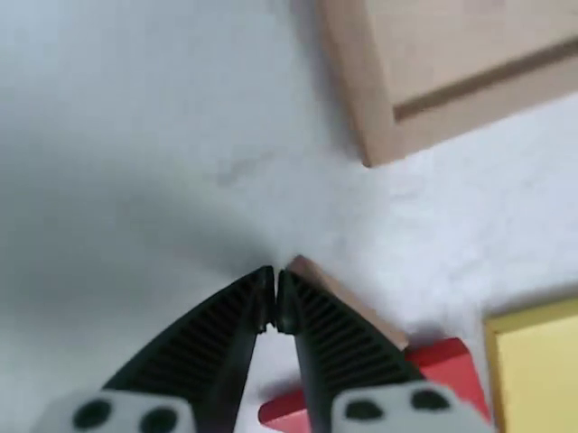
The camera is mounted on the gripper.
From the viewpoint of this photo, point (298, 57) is 12.1 cm away.
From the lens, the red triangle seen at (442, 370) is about 14.7 cm away.
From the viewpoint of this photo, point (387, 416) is 7.2 cm away.
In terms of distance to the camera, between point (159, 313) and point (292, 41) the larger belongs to point (159, 313).
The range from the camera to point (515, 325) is 15.1 cm.
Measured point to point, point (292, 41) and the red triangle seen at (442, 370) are 12.3 cm apart.
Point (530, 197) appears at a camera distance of 14.1 cm.
